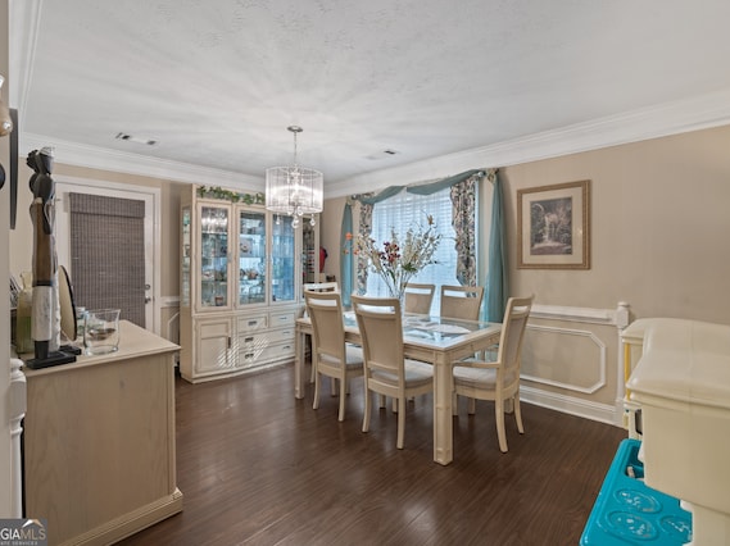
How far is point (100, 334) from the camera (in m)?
1.801
